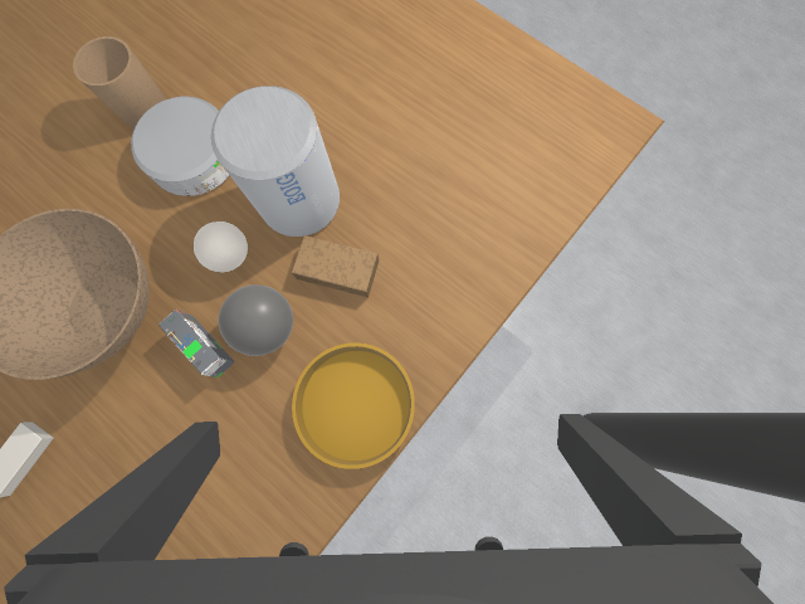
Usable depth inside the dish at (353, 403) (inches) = 0.7 inches
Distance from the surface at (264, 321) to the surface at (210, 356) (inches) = 2.2 inches
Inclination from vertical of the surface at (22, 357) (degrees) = 25 deg
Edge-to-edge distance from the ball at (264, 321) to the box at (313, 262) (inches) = 0.8 inches
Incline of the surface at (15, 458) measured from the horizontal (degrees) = 1 deg
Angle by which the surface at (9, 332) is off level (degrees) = 63 deg
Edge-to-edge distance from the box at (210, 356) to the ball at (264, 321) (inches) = 0.4 inches
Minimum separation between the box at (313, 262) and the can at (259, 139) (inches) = 0.2 inches
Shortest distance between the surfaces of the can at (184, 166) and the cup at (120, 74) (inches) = 0.2 inches
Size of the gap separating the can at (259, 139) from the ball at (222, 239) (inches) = 0.8 inches
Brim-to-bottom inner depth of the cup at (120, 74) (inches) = 2.5 inches
